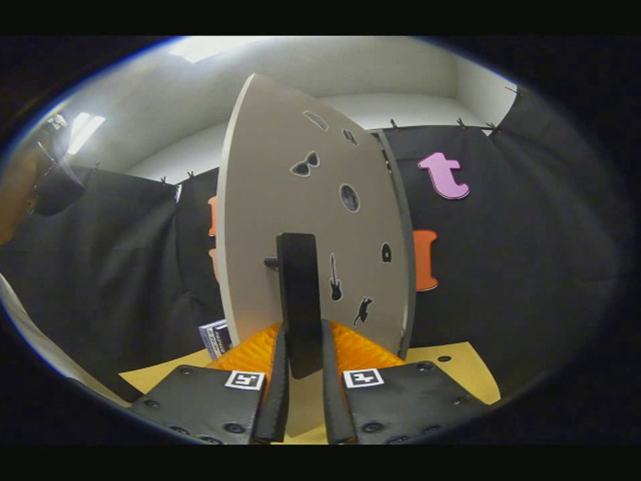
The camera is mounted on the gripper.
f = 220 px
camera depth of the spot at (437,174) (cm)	78
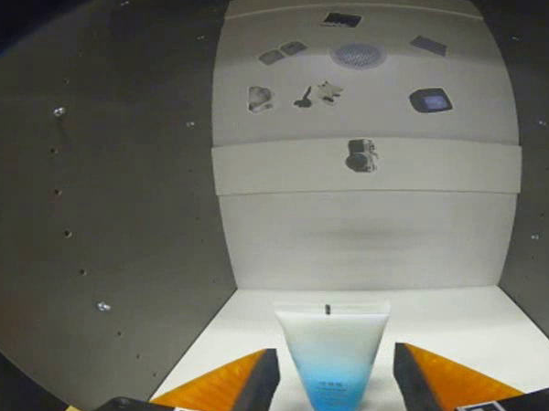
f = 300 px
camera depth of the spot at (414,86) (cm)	31
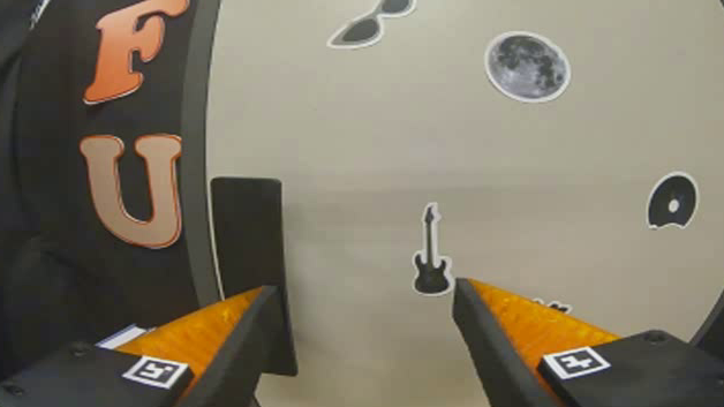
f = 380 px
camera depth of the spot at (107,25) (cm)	72
